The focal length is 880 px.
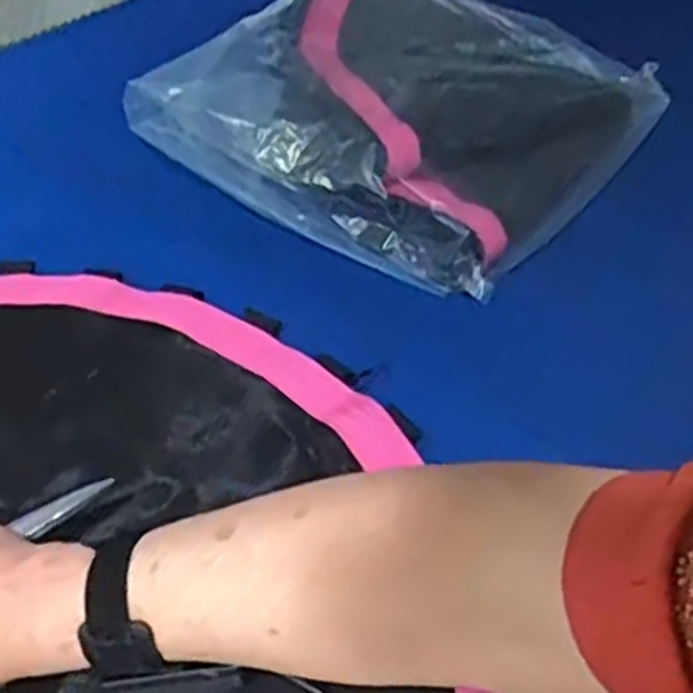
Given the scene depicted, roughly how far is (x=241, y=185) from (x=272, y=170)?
37 millimetres

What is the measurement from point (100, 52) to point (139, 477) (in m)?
0.496

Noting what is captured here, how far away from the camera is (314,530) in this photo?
0.344 metres

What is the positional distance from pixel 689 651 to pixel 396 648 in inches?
4.26

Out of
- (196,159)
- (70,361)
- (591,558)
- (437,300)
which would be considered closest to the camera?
(591,558)

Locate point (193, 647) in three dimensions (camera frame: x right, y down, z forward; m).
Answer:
(-0.066, 0.129, 0.370)

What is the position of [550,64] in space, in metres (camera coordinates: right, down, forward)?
(0.197, -0.273, 0.878)

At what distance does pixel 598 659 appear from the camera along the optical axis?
29.7cm

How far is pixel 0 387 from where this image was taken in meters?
0.644

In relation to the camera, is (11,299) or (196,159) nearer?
(11,299)

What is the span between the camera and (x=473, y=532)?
32.1 centimetres

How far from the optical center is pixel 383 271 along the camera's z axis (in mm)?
763

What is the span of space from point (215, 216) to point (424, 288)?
219mm

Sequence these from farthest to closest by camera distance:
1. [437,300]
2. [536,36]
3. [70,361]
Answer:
[536,36], [437,300], [70,361]

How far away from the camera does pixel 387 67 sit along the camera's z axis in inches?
33.70

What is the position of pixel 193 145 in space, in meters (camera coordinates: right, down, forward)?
(-0.143, -0.187, 0.817)

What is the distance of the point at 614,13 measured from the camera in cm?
112.5

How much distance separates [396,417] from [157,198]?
1.229 feet

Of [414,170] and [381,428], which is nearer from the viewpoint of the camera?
[381,428]

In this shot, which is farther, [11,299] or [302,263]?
[302,263]

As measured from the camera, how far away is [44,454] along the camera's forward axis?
600mm

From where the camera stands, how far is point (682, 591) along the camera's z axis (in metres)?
0.274

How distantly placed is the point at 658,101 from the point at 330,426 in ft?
1.621
